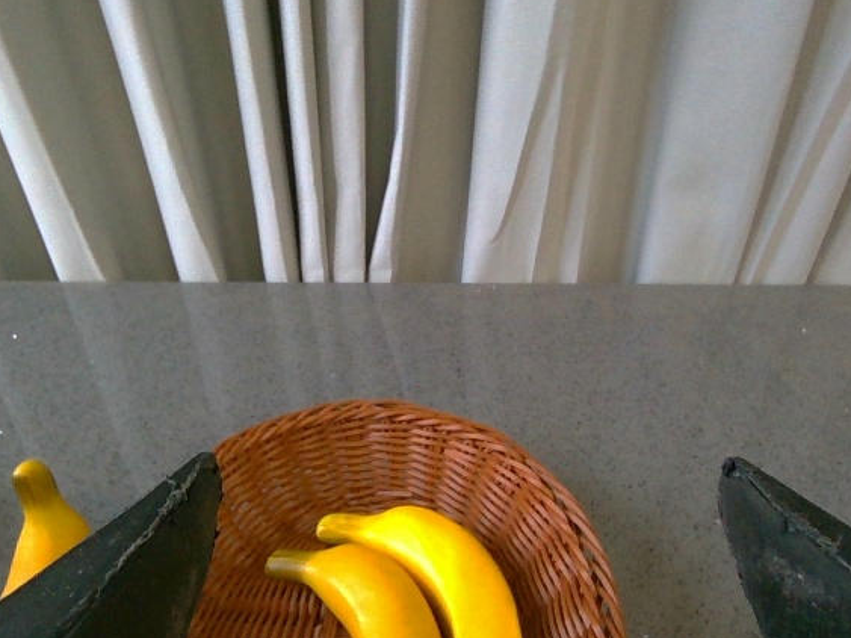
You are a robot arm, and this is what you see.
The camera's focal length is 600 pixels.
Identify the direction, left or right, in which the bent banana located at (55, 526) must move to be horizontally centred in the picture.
right
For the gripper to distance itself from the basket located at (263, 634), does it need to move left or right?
right
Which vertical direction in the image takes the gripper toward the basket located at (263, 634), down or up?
down
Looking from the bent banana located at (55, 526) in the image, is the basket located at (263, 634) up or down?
down
